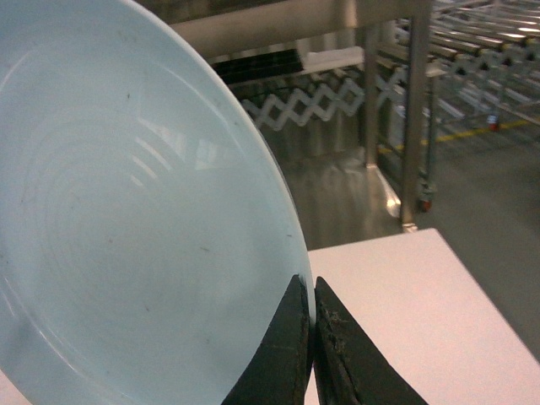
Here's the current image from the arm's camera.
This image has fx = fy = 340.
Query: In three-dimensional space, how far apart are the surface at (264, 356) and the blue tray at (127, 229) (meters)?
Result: 0.081 m
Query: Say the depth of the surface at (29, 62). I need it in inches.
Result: 4.9 in
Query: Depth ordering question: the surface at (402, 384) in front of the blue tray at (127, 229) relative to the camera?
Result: yes
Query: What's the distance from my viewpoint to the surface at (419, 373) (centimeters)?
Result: 46.3 cm
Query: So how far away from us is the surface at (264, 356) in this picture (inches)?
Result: 2.7 in
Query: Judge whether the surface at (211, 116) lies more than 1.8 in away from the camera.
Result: yes
